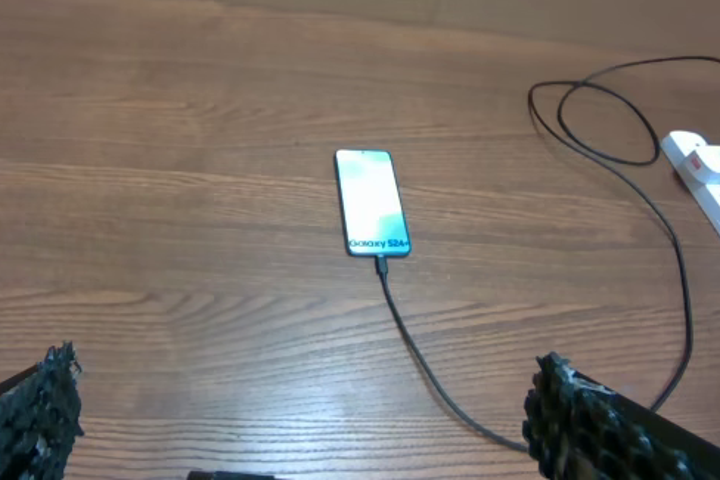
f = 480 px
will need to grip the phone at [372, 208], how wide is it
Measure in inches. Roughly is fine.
about 3 inches
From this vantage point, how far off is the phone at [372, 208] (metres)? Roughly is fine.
about 0.58 metres
